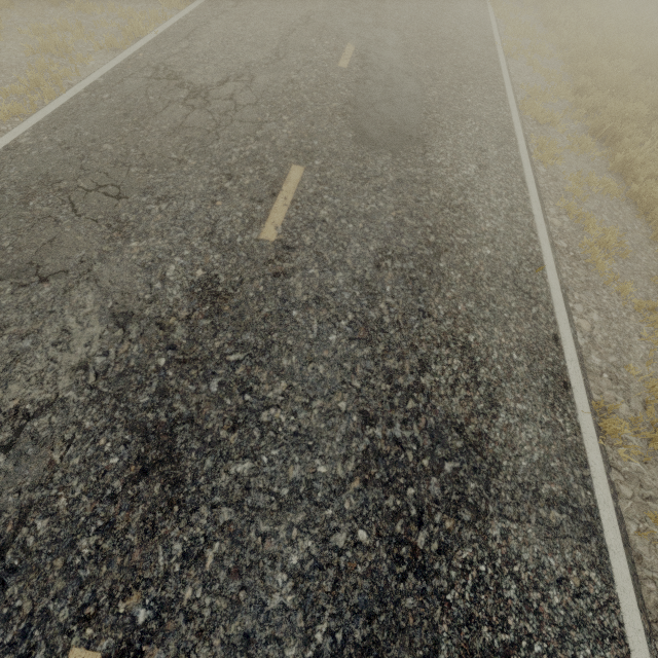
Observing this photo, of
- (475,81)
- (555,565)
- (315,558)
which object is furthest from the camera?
(475,81)

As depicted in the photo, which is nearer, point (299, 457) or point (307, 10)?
point (299, 457)

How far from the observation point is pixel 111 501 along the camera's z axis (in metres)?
2.27

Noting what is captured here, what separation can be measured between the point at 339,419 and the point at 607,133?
8819mm

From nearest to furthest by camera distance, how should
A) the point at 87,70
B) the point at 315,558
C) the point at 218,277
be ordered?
1. the point at 315,558
2. the point at 218,277
3. the point at 87,70

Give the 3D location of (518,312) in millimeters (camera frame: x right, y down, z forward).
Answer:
(2222, -199, 3854)

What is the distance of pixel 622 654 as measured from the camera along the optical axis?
2.33 meters

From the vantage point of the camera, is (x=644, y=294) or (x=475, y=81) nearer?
(x=644, y=294)

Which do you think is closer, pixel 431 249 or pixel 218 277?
pixel 218 277

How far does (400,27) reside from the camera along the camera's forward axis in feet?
26.6

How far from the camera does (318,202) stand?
166 inches

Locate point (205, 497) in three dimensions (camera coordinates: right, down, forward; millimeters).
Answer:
(-889, 1206, 2361)

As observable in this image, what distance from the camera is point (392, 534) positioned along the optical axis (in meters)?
2.43

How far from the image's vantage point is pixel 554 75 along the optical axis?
864cm

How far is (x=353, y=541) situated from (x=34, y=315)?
3.28 m

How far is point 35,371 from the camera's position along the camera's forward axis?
266cm

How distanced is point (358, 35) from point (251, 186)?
236 inches

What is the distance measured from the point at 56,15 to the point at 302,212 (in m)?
7.29

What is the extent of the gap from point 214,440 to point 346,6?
1078 centimetres

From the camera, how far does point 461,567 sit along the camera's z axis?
241cm

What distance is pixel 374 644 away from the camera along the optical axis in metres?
2.10

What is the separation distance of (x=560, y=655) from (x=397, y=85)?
8.07 metres

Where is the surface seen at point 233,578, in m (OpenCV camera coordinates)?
(-0.62, 1.63, 2.15)
